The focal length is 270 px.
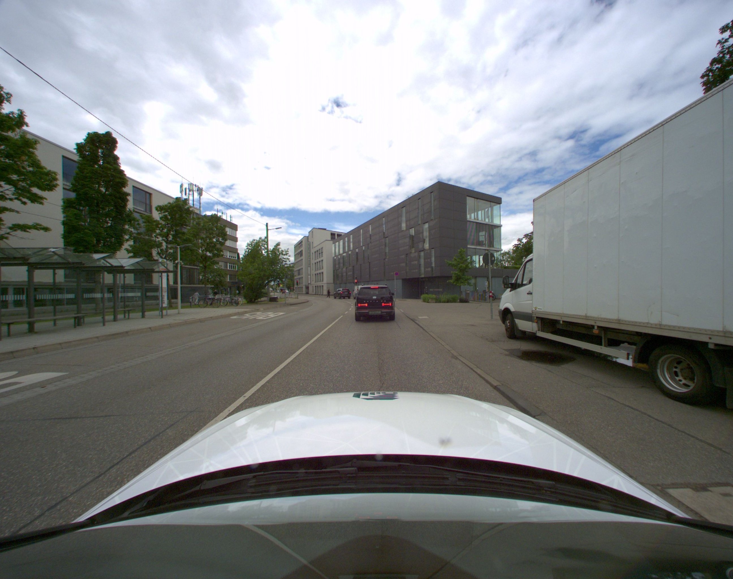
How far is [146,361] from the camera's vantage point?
634 cm

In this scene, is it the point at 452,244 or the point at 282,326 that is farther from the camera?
the point at 452,244

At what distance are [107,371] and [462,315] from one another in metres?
13.1

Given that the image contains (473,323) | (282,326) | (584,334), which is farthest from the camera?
(282,326)

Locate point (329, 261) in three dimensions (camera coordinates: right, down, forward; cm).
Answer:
(-1131, -684, 7297)

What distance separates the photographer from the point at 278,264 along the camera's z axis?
2937cm

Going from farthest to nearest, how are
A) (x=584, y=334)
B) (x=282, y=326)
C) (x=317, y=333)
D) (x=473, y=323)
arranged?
(x=282, y=326) > (x=473, y=323) > (x=317, y=333) > (x=584, y=334)

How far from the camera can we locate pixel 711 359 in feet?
9.64

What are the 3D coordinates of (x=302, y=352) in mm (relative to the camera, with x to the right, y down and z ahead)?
(-1667, 1555, 6633)

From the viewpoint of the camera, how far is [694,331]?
2973 millimetres

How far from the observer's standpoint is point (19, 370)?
5.62 m

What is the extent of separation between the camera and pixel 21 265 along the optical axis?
928 centimetres

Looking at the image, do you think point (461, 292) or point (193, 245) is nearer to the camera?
point (193, 245)

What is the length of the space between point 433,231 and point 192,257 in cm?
2810

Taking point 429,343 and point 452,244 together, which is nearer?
point 429,343

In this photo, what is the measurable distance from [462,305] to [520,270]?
1505cm

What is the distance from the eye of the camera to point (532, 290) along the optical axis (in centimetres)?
615

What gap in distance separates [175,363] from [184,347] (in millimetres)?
2278

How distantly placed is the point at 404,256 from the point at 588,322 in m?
33.0

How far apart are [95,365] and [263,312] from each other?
45.0ft

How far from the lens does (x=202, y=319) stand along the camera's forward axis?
13.9 meters

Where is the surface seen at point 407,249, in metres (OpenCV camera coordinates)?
(4.80, -5.04, 36.19)

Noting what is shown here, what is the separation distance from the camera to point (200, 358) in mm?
6444
